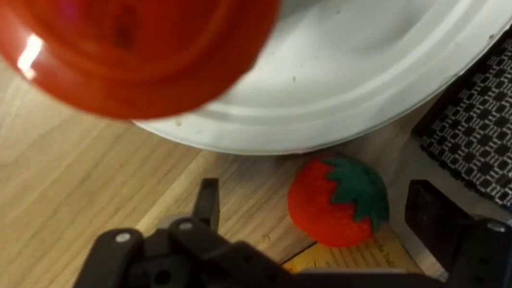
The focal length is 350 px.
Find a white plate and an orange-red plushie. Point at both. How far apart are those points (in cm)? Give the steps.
White plate: pixel (375, 40), depth: about 15.5 cm
Orange-red plushie: pixel (339, 204), depth: about 15.2 cm
Difference across the image: about 7.4 cm
Depth difference = 15.5 - 15.2 = 0.3 cm
Straight-line distance = sqrt(difference across the image^2 + depth difference^2) = sqrt(7.4^2 + 0.3^2) = 7.4 cm
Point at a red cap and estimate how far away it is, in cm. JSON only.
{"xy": [134, 40], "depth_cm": 4.8}
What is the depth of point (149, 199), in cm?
18.6
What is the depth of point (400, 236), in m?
0.209
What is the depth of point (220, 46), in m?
0.049
